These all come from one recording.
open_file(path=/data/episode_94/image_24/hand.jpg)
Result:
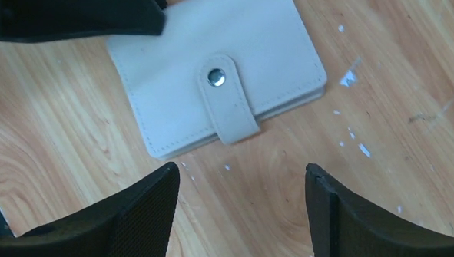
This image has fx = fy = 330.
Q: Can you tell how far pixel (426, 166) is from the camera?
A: approximately 17.4 cm
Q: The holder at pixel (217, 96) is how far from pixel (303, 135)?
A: approximately 5.4 cm
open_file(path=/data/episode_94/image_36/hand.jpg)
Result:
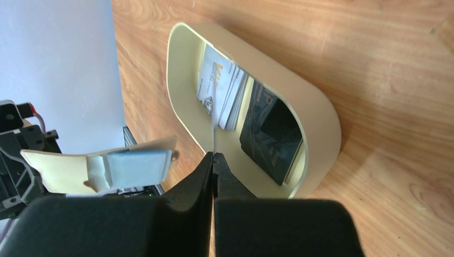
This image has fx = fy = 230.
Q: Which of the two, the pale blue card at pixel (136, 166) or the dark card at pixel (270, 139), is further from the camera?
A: the pale blue card
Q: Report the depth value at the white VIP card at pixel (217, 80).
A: approximately 23.3 cm
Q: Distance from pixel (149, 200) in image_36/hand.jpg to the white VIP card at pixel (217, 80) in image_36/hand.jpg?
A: approximately 20.8 cm
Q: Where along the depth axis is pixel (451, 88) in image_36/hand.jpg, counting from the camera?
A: approximately 10.2 cm
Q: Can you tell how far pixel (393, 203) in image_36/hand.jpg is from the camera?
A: approximately 13.3 cm
